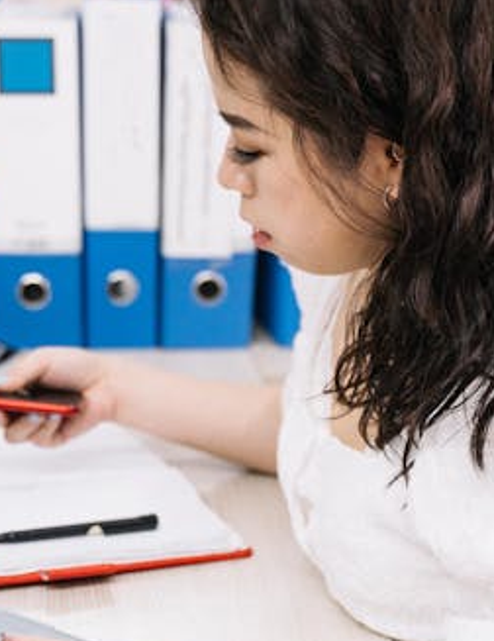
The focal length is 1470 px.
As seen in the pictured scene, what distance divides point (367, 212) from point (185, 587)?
351 mm

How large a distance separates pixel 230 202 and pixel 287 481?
50cm

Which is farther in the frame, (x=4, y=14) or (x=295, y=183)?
(x=4, y=14)

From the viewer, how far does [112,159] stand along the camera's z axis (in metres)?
1.57

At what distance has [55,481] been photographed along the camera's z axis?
4.12 feet

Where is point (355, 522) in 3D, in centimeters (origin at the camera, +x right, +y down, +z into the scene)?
(8, 14, 101)

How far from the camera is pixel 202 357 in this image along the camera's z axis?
5.32ft

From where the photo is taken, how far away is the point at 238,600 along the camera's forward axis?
1095 mm

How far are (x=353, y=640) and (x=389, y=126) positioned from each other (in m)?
0.38

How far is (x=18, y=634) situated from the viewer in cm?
100

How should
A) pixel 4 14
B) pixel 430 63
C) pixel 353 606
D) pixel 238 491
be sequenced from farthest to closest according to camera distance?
pixel 4 14
pixel 238 491
pixel 353 606
pixel 430 63

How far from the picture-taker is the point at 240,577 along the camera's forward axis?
113 centimetres

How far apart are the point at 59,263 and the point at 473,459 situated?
0.82 m

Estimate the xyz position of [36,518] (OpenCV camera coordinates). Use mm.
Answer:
(-169, 159, 1175)

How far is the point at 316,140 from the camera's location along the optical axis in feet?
2.95

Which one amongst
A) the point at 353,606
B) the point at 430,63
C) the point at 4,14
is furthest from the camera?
the point at 4,14

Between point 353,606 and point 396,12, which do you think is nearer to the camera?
point 396,12

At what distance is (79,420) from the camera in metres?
1.31

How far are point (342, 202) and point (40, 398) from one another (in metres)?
0.45

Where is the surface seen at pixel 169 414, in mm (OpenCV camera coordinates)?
(-70, 85, 1332)

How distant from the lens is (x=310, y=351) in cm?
121

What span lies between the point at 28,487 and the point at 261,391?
0.23 m
